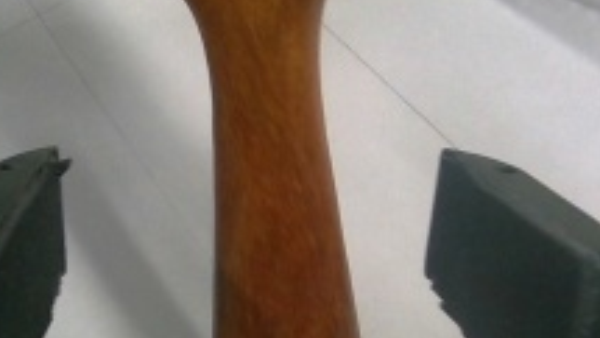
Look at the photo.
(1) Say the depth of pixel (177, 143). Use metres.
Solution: Approximately 0.221 metres.
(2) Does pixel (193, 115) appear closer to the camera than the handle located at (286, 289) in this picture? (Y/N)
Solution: N.
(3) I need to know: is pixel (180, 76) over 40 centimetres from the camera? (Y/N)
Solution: N.
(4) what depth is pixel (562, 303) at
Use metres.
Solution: That's 0.078 metres.
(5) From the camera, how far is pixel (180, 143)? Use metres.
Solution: 0.222 metres.
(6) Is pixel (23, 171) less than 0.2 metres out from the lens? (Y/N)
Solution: Y.
